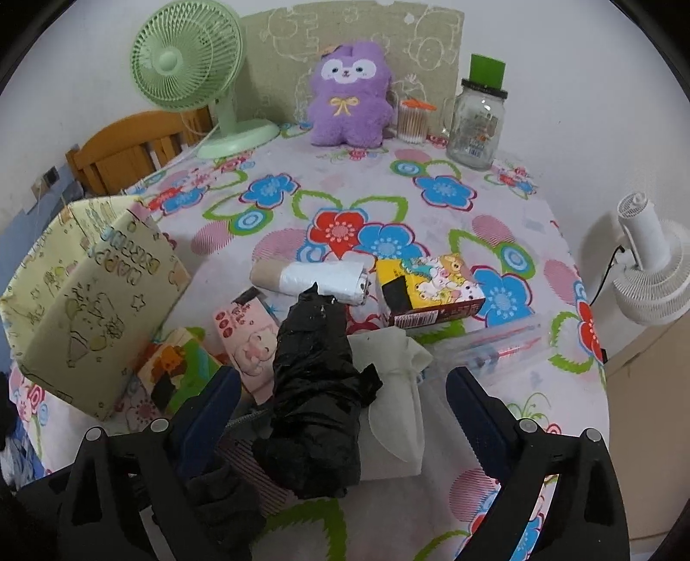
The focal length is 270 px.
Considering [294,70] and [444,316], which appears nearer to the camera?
[444,316]

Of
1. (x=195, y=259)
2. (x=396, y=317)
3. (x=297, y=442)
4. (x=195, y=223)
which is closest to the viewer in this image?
(x=297, y=442)

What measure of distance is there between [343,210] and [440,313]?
0.16 metres

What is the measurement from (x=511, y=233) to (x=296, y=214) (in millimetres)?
242

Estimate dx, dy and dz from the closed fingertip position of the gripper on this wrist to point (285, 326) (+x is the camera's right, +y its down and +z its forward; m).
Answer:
(-0.032, -0.020, 0.010)

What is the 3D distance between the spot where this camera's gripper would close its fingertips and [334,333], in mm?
18

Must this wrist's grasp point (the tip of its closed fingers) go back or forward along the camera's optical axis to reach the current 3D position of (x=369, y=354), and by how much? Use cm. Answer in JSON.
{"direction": "forward", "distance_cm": 1.9}

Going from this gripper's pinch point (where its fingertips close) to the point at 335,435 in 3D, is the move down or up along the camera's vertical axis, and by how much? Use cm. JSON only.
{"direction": "down", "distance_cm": 1.9}

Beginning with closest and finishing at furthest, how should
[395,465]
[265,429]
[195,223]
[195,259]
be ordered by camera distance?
[395,465], [265,429], [195,259], [195,223]

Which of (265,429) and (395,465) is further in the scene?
(265,429)

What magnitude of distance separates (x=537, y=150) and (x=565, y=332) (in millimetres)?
440

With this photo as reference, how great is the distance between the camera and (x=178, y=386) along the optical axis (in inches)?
5.27

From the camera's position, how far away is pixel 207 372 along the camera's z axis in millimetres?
142

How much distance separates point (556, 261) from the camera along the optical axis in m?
0.23

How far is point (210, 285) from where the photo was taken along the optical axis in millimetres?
215

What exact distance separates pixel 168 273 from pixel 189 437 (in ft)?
0.56

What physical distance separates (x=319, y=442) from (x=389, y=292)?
11.1cm

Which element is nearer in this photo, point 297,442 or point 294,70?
point 297,442

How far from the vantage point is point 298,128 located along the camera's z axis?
0.46 m

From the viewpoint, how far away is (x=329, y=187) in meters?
0.30

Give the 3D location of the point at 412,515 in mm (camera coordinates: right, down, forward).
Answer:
(40, 126, 110)

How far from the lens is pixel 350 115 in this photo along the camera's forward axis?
0.34 metres

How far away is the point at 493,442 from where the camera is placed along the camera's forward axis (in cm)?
6.4

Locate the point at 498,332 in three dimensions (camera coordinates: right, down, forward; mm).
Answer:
(102, 24, 152)

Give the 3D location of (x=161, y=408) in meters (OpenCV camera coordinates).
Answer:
(-0.112, 0.070, 0.125)

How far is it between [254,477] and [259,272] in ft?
0.50

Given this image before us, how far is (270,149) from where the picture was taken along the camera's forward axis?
39.5cm
